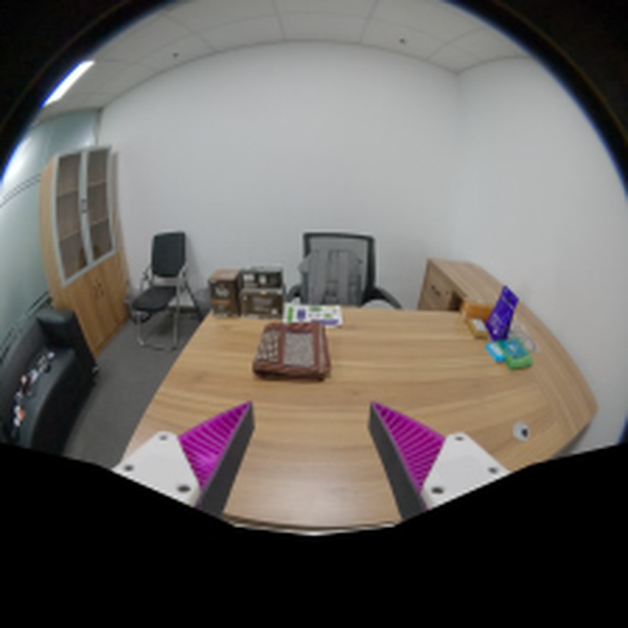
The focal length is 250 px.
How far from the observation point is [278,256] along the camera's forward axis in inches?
76.15

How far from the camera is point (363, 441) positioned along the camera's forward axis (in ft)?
1.437

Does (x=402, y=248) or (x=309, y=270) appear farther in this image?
(x=402, y=248)

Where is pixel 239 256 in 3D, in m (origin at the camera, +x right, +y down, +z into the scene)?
(-0.615, -0.466, 1.923)

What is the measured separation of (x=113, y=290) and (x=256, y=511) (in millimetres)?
2390

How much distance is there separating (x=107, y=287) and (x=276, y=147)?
192.0cm

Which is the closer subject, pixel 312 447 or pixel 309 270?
pixel 312 447

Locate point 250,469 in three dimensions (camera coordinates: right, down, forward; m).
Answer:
(-0.117, 0.289, 0.374)

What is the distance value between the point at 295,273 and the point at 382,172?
1.084 meters

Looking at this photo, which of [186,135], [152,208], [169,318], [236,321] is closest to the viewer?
[236,321]

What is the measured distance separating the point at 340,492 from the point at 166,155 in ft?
7.719

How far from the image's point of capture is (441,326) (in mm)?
808

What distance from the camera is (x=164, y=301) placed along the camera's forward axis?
63.23 inches

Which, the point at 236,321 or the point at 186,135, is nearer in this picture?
the point at 236,321

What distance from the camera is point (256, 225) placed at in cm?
180.4

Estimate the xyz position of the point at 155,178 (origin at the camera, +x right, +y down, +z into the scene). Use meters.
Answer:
(-1.372, -1.167, 1.527)

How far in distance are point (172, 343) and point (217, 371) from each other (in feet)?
4.969

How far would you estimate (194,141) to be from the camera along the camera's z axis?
1411 mm

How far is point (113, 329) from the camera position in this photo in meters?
1.769

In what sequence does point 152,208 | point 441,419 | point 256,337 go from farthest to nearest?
point 152,208 → point 256,337 → point 441,419

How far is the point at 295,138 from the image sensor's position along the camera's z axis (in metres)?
1.468

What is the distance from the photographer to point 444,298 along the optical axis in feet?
4.294

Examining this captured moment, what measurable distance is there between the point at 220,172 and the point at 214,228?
1.540ft
